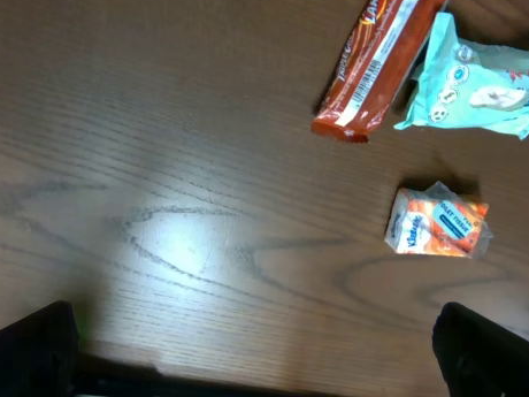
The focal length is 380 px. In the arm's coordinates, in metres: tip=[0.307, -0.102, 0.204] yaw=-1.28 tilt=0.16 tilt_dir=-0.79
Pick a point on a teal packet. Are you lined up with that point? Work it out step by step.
Teal packet: pixel (488, 85)
Going straight down, the gripper lands at: (214, 132)
Offset right in the picture: about 0.188 m
Offset up in the picture: about 0.041 m
Picture right, in the arm's axes = (cos(yaw), sin(yaw)) = (cos(-1.28), sin(-1.28)) = (0.287, -0.958)
Picture up, in the arm's axes = (-sin(yaw), cos(yaw)) = (0.958, 0.287)
Move = offset right * picture right + offset up * picture up = 0.188 * (0.287, -0.958) + 0.041 * (0.958, 0.287) = (0.093, -0.168) m
Target = tip + move = (0.307, -0.102) + (0.093, -0.168) = (0.400, -0.270) m
Length of the move = sqrt(0.093^2 + (-0.168)^2) = 0.192 m
Lined up (within 0.02 m)? 0.192 >= 0.02, so no
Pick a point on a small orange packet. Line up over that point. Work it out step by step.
Small orange packet: pixel (437, 226)
Going straight down, the gripper lands at: (214, 132)
Offset right in the picture: about 0.183 m
Offset up in the picture: about -0.075 m
Picture right, in the arm's axes = (cos(yaw), sin(yaw)) = (cos(-1.28), sin(-1.28)) = (0.287, -0.958)
Picture up, in the arm's axes = (-sin(yaw), cos(yaw)) = (0.958, 0.287)
Move = offset right * picture right + offset up * picture up = 0.183 * (0.287, -0.958) + (-0.075) * (0.958, 0.287) = (-0.019, -0.197) m
Target = tip + move = (0.307, -0.102) + (-0.019, -0.197) = (0.288, -0.299) m
Length of the move = sqrt((-0.019)^2 + (-0.197)^2) = 0.198 m
Lined up already (within 0.02 m)? 0.198 >= 0.02, so no
